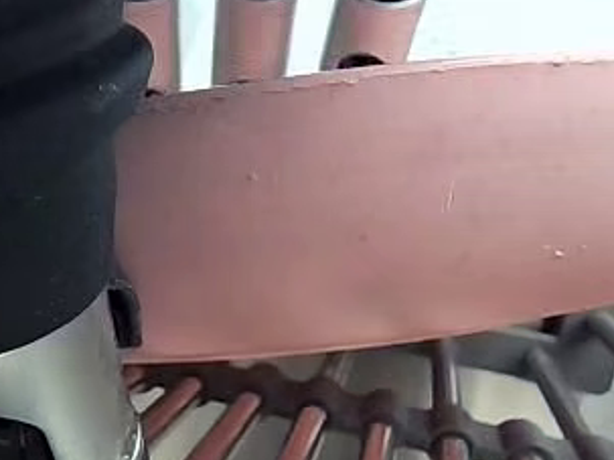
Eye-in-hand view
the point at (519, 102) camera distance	3.7 inches.
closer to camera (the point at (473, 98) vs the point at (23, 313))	The point at (23, 313).
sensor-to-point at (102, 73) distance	2.1 inches.
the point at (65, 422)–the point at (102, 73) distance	1.7 inches.
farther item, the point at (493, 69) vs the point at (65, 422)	The point at (493, 69).
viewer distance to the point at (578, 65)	3.8 inches.
